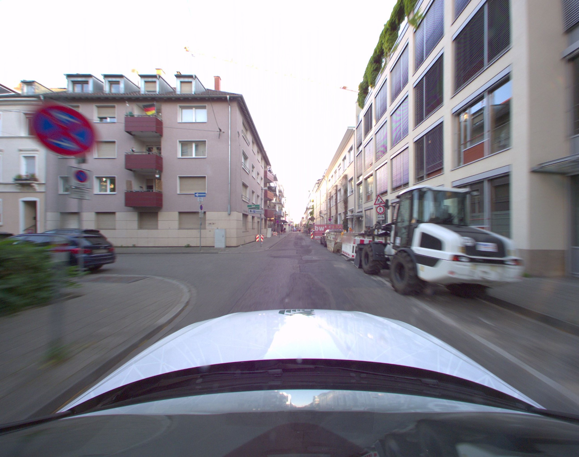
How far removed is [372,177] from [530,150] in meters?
14.1

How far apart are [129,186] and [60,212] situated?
5.89 m

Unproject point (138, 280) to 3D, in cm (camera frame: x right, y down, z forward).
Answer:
(-466, 157, 649)

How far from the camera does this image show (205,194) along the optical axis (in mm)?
14802

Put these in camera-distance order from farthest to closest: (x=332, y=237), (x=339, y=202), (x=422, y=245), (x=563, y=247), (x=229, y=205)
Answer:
(x=339, y=202) > (x=229, y=205) > (x=332, y=237) > (x=563, y=247) > (x=422, y=245)

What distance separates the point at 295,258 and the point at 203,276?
462 cm

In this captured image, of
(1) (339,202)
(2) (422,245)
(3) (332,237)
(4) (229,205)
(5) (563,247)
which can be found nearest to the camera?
(2) (422,245)

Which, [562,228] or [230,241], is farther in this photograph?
[230,241]

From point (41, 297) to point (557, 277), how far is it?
1242 centimetres

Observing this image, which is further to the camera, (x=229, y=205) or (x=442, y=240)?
(x=229, y=205)

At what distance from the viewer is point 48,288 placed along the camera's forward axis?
4.33 meters

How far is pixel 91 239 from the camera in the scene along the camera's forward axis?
24.1 feet

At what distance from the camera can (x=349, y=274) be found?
6.96 metres

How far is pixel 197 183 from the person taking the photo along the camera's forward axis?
1710 cm

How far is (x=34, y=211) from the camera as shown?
58.4ft

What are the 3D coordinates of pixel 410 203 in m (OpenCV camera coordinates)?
(2.79, -0.55, 5.19)

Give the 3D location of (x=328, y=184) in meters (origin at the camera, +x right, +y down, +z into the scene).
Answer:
(7.67, -9.24, 47.65)

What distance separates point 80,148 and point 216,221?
14.6 meters

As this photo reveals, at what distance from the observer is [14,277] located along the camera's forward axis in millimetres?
3822

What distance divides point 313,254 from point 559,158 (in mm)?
9443

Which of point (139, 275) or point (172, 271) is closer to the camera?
point (139, 275)

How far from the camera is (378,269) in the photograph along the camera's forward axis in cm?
691

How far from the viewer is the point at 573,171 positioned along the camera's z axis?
6.17 m
